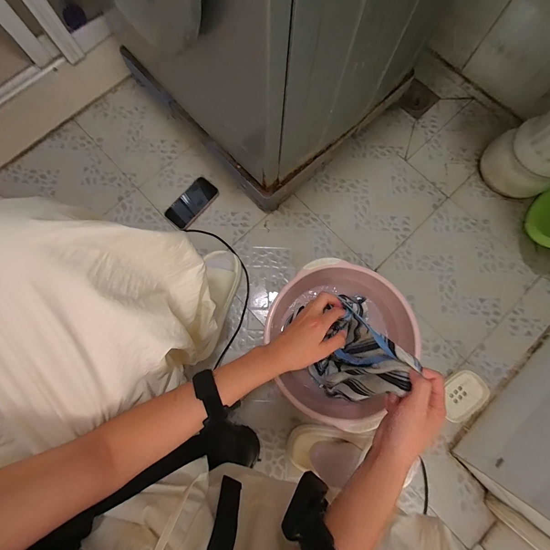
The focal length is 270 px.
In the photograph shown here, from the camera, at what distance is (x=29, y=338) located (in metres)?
0.235

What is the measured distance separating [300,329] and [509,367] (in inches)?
23.22

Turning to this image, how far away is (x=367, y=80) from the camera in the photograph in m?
0.527

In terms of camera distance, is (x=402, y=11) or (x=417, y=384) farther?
(x=402, y=11)

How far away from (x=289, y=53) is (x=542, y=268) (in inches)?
31.48

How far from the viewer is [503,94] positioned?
760mm

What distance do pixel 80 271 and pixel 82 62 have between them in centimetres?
90.7

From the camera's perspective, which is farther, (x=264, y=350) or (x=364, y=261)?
(x=364, y=261)

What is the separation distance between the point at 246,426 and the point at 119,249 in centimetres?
50.4

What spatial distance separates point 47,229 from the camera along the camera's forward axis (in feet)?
0.739

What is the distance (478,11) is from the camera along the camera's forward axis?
674 mm

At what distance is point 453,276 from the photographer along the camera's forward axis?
2.257 feet

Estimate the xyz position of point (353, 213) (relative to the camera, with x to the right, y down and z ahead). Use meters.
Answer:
(0.209, -0.164, 0.721)

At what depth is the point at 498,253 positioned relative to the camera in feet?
2.292

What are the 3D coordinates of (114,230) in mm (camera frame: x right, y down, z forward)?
(-156, -43, 263)

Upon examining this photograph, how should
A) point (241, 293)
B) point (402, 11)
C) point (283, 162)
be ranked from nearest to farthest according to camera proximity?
1. point (402, 11)
2. point (283, 162)
3. point (241, 293)

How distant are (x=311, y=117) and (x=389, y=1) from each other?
17.7 cm

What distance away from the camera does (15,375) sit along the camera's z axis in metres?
0.243

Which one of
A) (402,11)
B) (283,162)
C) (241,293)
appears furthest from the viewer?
(241,293)

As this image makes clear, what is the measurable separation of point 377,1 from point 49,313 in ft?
1.748

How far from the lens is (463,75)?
0.798 m

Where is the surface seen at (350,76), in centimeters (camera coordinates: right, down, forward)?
(13.1, -34.3, 47.0)

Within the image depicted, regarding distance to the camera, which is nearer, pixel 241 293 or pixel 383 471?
pixel 383 471
